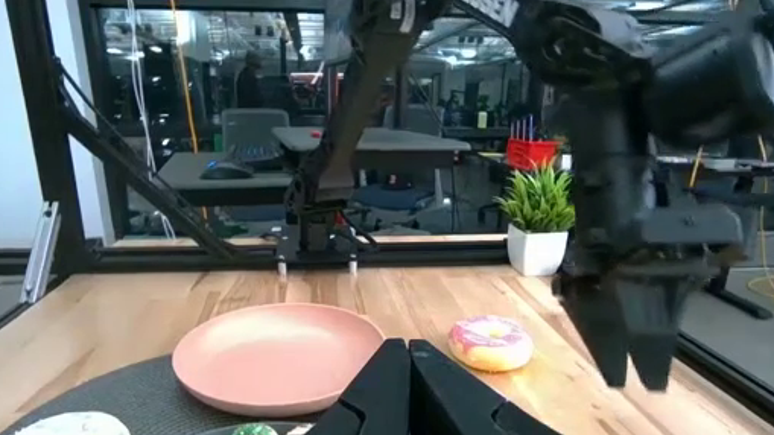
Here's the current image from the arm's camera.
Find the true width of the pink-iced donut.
roughly 8.0 centimeters

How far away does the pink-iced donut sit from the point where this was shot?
roughly 47.8 centimeters

